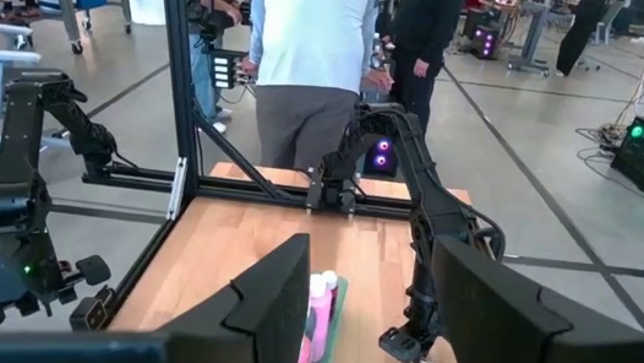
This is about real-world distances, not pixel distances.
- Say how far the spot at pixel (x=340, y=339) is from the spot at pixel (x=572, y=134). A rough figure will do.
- Roughly 4.2 m
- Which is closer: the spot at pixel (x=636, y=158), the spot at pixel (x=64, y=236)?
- The spot at pixel (x=64, y=236)
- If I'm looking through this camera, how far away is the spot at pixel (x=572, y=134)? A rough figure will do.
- Roughly 4.0 m
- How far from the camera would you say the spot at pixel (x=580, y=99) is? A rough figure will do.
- Roughly 5.0 m
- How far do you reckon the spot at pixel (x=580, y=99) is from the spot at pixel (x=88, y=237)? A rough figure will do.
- Roughly 5.6 m
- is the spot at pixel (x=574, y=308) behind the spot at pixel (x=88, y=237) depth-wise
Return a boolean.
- False
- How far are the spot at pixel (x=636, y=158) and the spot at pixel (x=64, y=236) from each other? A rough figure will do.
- Roughly 4.1 m
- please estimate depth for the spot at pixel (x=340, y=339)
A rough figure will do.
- Roughly 0.7 m
